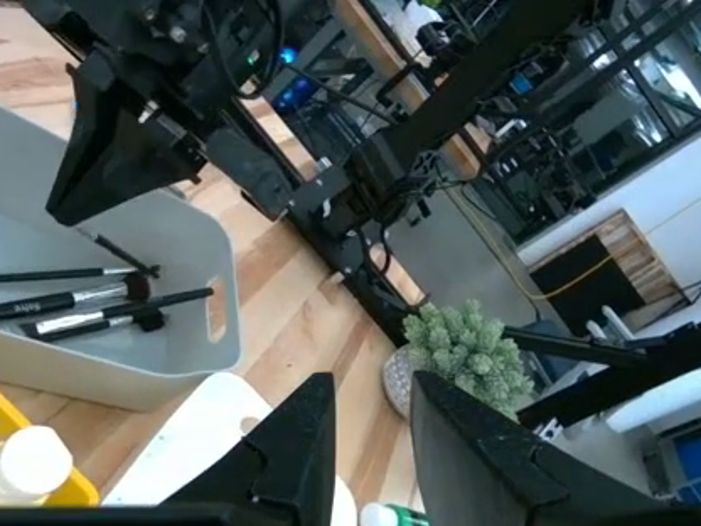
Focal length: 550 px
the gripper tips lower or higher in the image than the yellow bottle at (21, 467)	higher
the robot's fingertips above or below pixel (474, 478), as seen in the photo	above
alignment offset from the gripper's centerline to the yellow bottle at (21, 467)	left: 12.8cm, down: 7.4cm
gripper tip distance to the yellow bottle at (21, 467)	16.6cm
